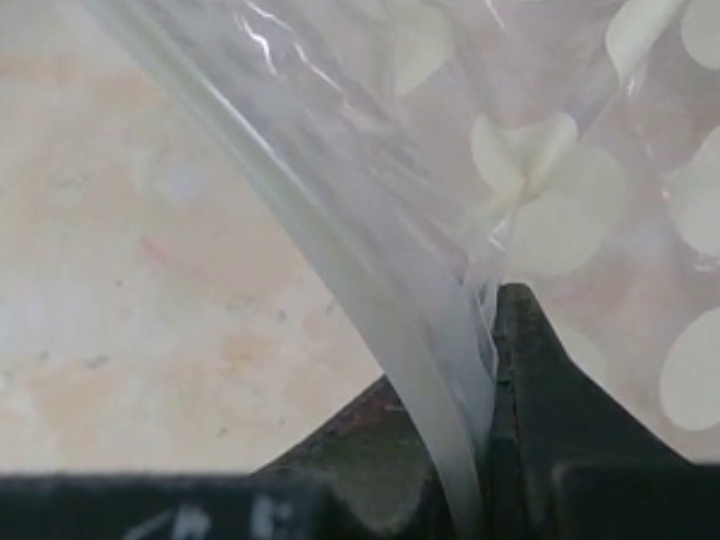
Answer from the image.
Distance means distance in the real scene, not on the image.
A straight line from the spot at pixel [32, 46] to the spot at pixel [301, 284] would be 110mm long.
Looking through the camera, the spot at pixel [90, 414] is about 287mm away.
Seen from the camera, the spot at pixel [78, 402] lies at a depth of 288mm.
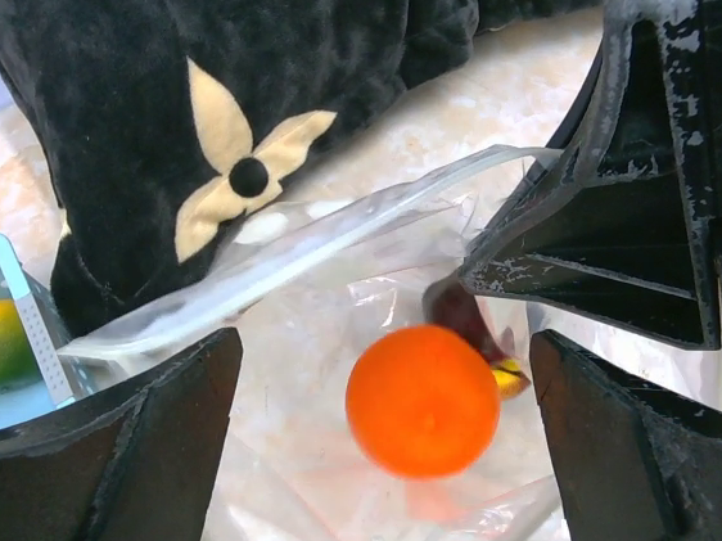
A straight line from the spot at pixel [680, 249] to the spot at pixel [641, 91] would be 45mm long.
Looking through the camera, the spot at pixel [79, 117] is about 300mm away.
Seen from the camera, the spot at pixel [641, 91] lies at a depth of 98mm.
